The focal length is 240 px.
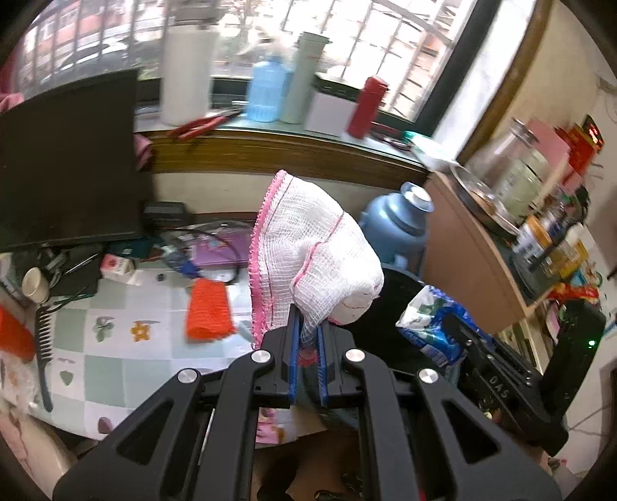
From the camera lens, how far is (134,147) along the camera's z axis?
0.273 meters

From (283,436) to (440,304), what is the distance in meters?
0.332

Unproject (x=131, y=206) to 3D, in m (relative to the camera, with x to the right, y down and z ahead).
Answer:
(-0.306, -0.078, 0.327)

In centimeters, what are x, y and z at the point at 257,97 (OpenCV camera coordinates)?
(-9.8, -30.2, 38.8)

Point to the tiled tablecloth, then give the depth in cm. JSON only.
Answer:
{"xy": [116, 347], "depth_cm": 31.6}

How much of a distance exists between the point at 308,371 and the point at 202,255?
351 mm

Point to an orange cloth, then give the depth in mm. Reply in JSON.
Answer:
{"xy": [208, 308], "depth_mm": 402}

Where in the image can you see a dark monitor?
[69, 158]

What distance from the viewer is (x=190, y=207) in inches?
19.84

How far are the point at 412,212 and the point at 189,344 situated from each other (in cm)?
48.9

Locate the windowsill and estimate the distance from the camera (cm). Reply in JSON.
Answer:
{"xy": [270, 127], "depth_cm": 42.0}

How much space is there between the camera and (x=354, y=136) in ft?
1.668

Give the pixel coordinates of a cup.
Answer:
(35, 285)

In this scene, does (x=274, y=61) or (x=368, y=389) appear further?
(x=274, y=61)

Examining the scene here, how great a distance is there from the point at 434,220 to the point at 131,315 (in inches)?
28.05

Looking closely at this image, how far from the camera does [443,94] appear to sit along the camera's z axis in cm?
50.9

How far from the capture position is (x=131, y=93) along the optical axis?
8.31 inches

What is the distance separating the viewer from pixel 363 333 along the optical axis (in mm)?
512

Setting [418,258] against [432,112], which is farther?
[432,112]

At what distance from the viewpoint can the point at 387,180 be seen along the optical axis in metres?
0.565

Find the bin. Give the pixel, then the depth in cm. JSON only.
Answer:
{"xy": [401, 281], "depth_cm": 39.4}

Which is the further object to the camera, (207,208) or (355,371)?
(207,208)

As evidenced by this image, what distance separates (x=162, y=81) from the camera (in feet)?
0.929
